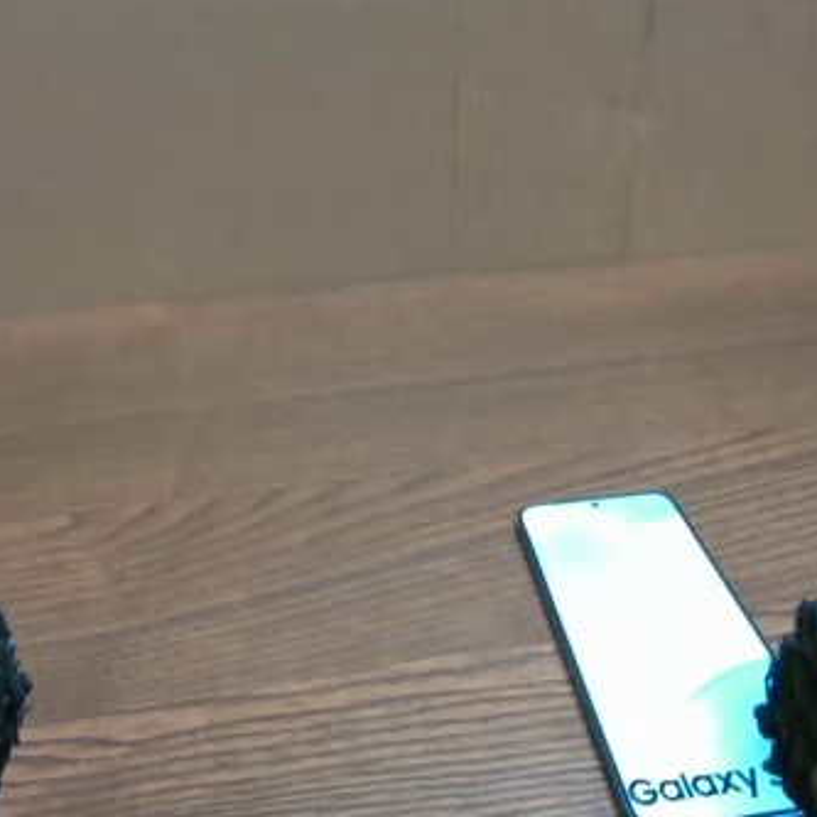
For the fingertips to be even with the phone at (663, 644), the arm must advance 15.6 cm.
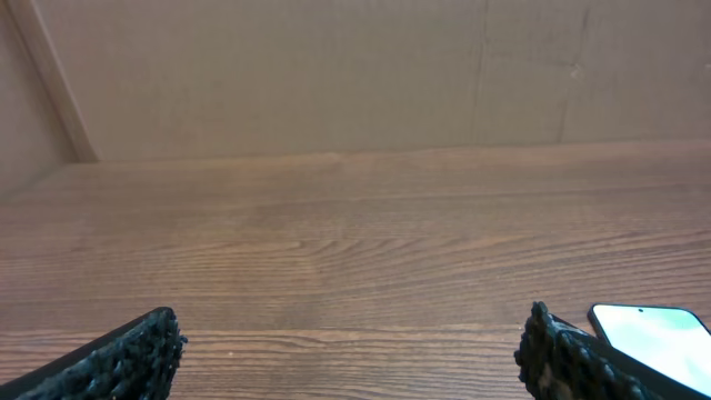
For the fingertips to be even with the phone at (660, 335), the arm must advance 12.5 cm.
